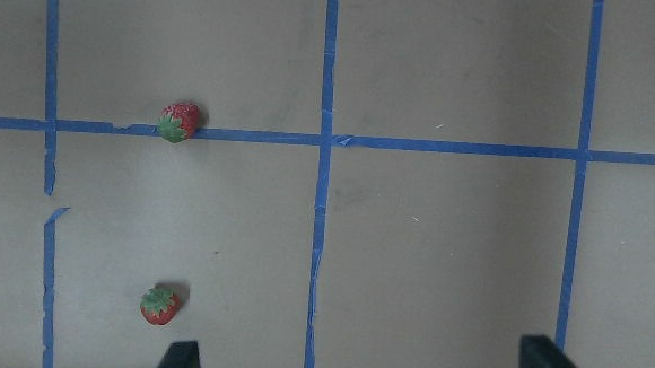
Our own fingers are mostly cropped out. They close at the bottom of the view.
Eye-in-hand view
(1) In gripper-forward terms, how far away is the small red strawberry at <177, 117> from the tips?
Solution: 28.3 cm
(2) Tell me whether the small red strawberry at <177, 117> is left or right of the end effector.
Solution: left
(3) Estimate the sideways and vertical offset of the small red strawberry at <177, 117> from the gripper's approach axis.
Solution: left by 13.1 cm, up by 6.6 cm
